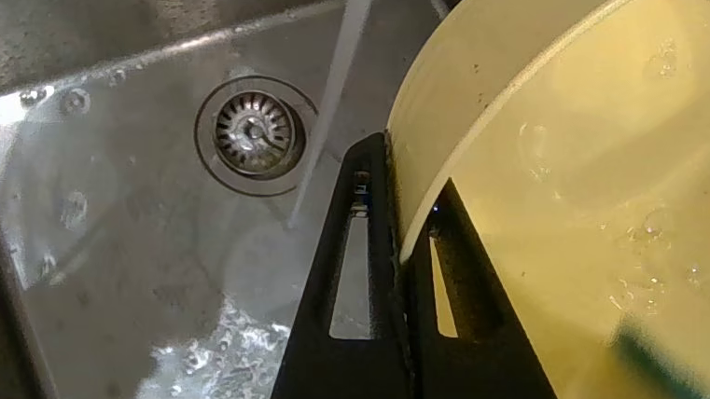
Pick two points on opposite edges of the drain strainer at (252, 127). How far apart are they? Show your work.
Actual size ~ 11.2 cm
Edge pixels: (235, 189), (267, 78)
Apparent size = sqrt((267 - 235)**2 + (189 - 78)**2) = 116 px
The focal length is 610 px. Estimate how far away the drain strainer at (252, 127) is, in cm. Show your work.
Depth = focal length * actual size / apparent size = 610 * 11.2 / 116 = 58.9 cm
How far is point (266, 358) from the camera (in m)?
0.498
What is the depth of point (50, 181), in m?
0.509
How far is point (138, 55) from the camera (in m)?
0.551
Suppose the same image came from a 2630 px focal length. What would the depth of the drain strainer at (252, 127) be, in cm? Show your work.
Depth = focal length * actual size / apparent size = 2630 * 11.2 / 116 = 253.9 cm
